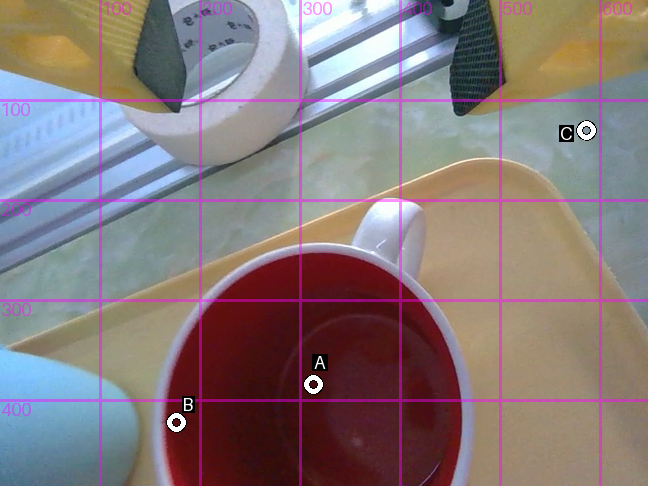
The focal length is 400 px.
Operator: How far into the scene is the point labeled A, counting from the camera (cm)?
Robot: 17.3
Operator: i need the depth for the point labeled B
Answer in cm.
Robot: 11.1
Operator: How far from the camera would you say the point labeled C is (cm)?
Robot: 18.7
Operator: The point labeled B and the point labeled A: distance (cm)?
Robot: 7.3
